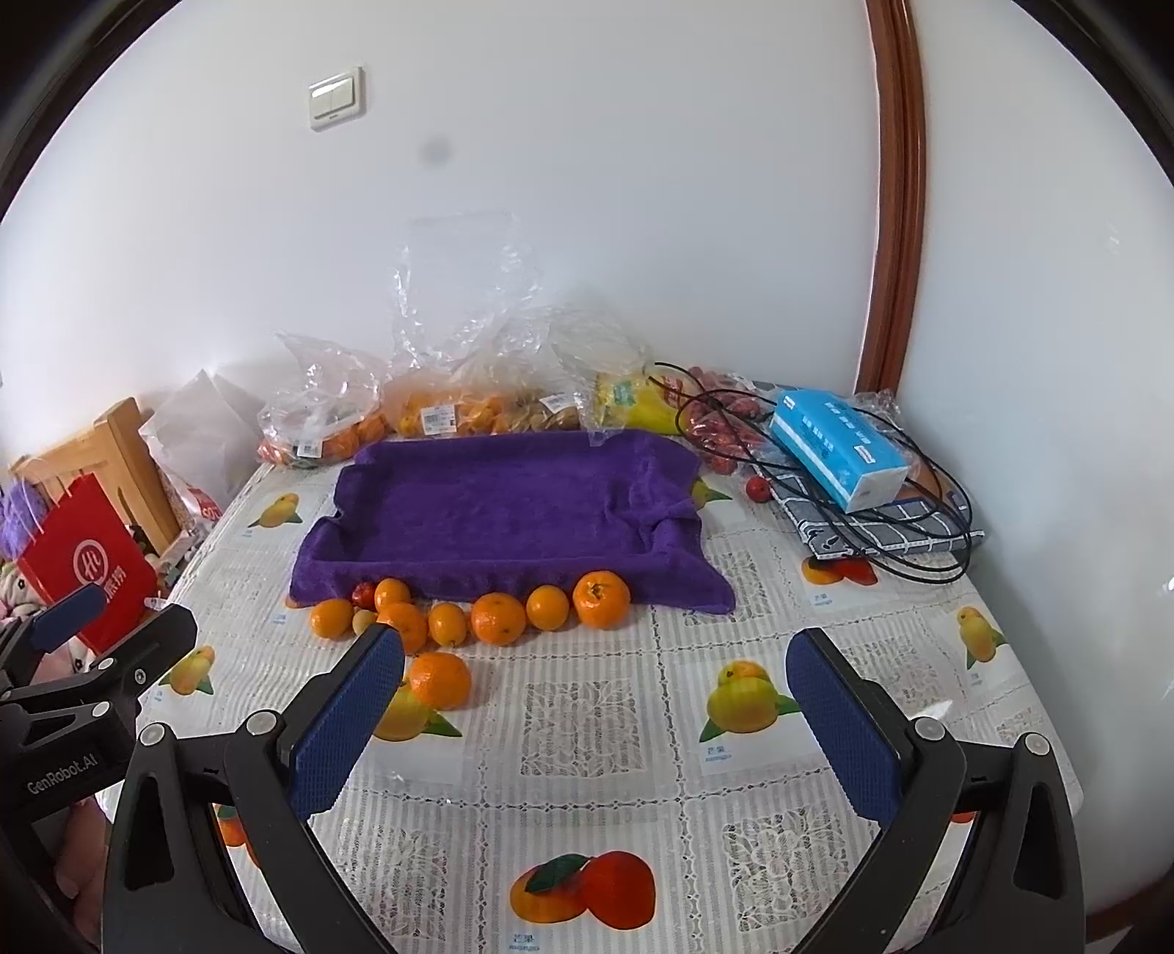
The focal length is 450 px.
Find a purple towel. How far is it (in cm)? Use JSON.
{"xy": [462, 518], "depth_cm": 44.9}
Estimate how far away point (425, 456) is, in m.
0.509
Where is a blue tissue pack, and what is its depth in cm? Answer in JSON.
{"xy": [858, 465], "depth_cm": 39.2}
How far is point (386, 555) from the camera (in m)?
0.405
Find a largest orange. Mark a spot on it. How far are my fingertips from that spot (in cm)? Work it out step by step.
Where the fingertips would meet: pixel (599, 625), depth ≈ 12.9 cm
Largest orange: pixel (495, 617), depth ≈ 31.9 cm
Ahead = object depth − fingertip depth = 31.9 − 12.9 = 19.0 cm
Right of the fingertips ≈ -7.4 cm
Down from the fingertips ≈ 4.9 cm
Distance = √(ahead² + right² + down²) = √(19.0² + (-7.4)² + 4.9²) = 21.0 cm
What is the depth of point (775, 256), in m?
0.545
